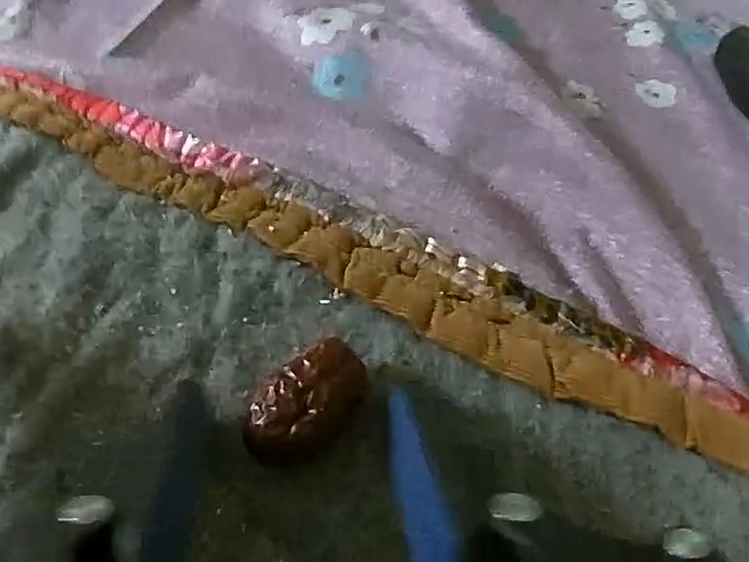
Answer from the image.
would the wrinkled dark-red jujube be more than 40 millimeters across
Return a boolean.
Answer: false
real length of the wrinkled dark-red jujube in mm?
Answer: 30 millimeters
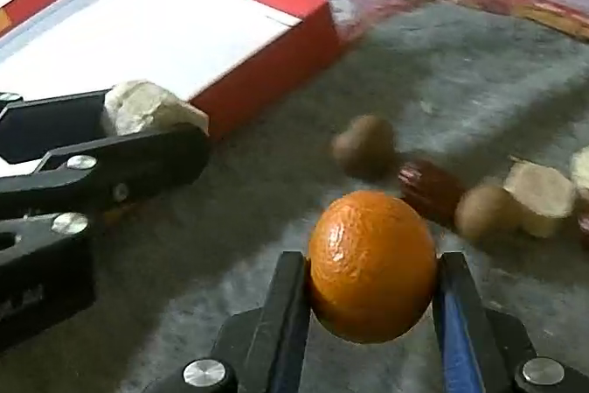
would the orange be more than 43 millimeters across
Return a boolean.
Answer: false
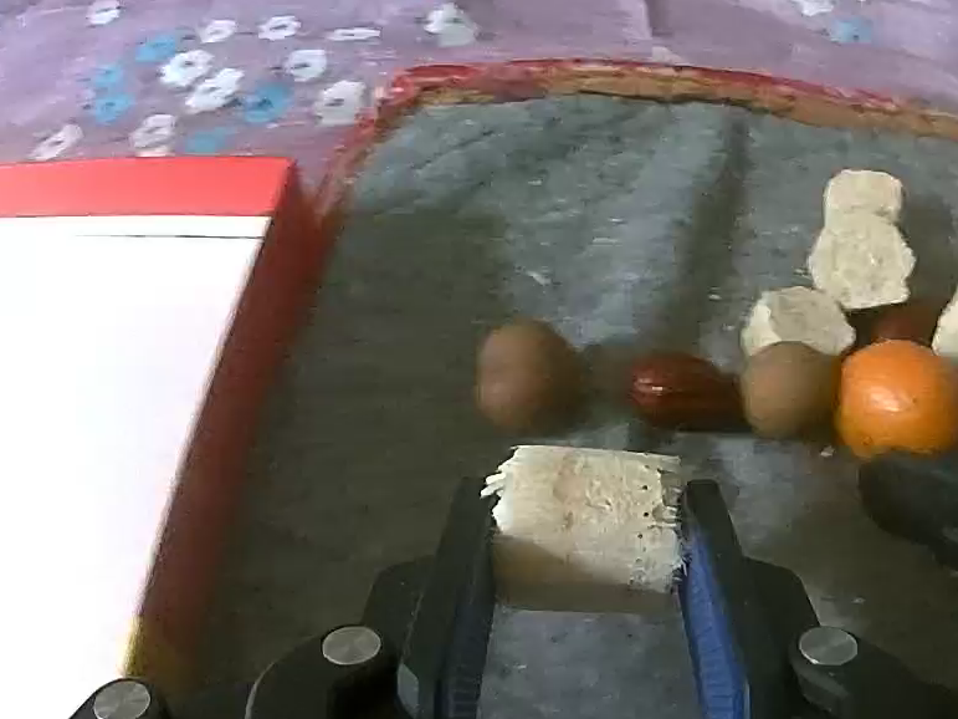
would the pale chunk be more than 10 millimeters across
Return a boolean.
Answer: true
